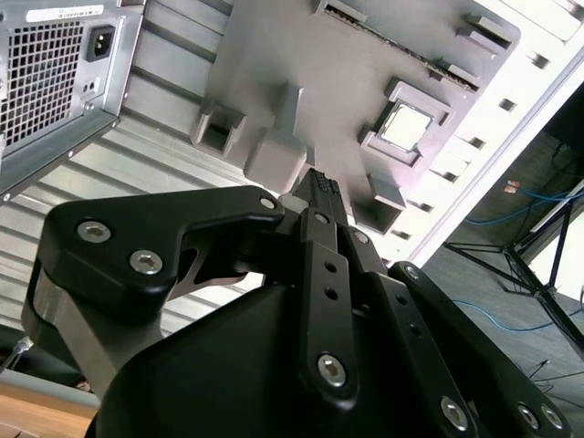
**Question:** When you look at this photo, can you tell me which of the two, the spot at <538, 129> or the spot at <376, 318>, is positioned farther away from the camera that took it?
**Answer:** The spot at <538, 129>

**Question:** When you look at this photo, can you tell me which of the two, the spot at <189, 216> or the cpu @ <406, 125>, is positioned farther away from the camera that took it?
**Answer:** The cpu @ <406, 125>

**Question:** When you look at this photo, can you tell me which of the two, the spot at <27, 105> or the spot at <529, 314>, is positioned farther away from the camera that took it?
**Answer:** The spot at <529, 314>

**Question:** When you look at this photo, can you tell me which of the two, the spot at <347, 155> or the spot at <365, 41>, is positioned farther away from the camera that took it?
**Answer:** The spot at <347, 155>

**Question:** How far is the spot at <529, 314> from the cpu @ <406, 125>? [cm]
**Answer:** Roughly 172.6 cm

